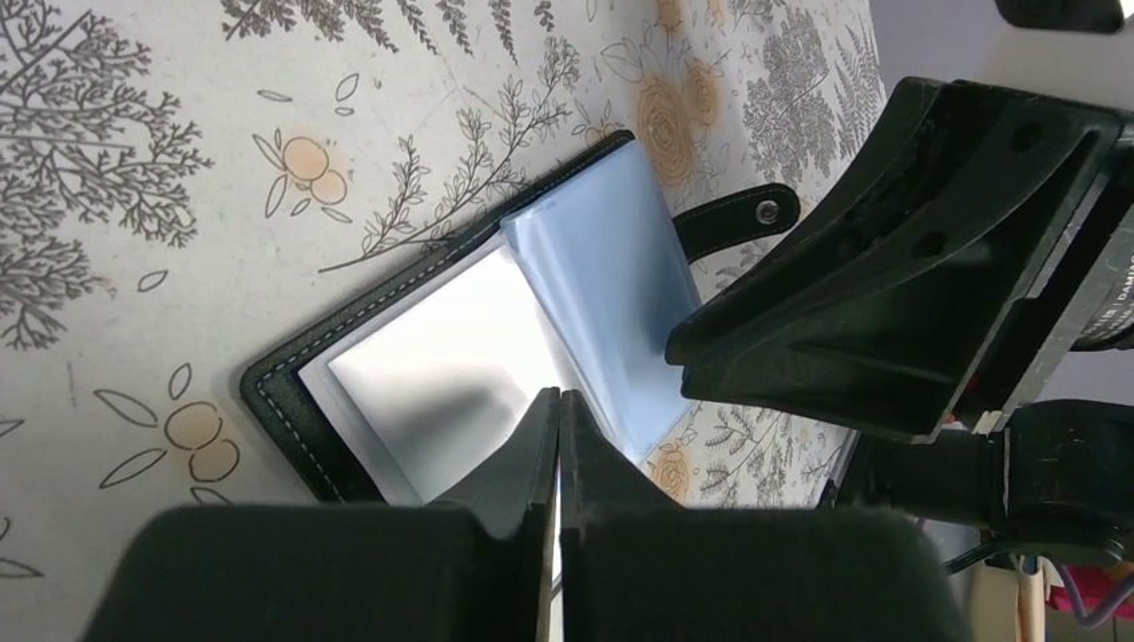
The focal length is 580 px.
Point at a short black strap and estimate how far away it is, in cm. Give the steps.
Position in the image: (753, 213)
Edge pixels: (731, 196), (746, 241)
Apparent span = √((746 - 731)² + (241 - 196)²) = 47 px
Actual span ≈ 1.9 cm
Depth = focal length · actual span / apparent span = 580 · 1.9 / 47 = 23.4 cm
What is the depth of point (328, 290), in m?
0.130
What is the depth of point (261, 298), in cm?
12.0
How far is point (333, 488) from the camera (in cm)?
12.4
